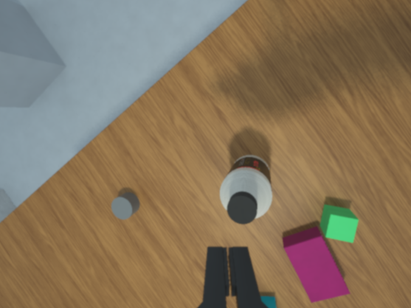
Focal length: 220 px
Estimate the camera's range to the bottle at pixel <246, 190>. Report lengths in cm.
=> About 23.8 centimetres.
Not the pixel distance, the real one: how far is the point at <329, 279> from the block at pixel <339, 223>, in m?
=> That's roughly 0.088 metres.
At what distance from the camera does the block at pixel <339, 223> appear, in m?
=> 0.298 metres.
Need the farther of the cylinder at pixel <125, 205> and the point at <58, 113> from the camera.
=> That's the point at <58, 113>.
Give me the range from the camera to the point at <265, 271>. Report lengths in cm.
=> Roughly 37.5 centimetres from the viewpoint.
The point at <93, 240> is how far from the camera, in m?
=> Somewhere near 0.457 metres.
